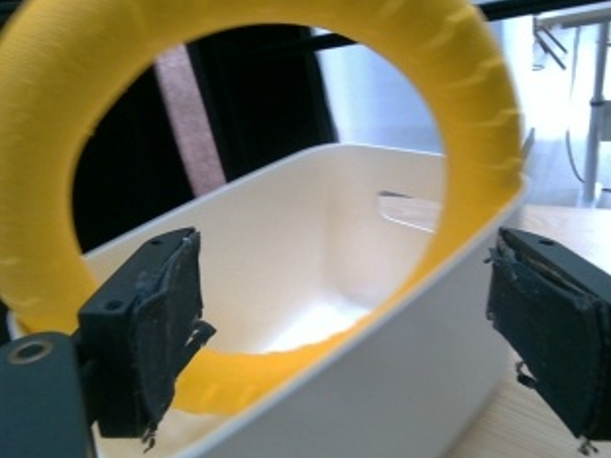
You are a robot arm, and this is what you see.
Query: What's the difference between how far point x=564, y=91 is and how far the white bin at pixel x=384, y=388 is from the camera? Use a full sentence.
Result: Compared with the white bin at pixel x=384, y=388, point x=564, y=91 is farther from the lens by 212.3 cm.
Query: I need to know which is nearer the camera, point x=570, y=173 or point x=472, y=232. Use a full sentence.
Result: Of point x=472, y=232 and point x=570, y=173, the one nearer the lens is point x=472, y=232.
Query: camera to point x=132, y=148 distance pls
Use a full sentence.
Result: From the lens, point x=132, y=148 is about 136.3 cm away.
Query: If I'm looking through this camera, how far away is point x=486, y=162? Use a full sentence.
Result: By my estimate, point x=486, y=162 is 20.8 cm from the camera.
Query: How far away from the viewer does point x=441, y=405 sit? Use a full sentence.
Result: The range from the camera to point x=441, y=405 is 22.8 cm.
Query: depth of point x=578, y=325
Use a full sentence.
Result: Relative to the camera, point x=578, y=325 sits at a depth of 7.4 cm.
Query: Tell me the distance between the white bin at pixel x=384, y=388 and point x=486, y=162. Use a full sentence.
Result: As the crow flies, the white bin at pixel x=384, y=388 to point x=486, y=162 is 11.8 cm.
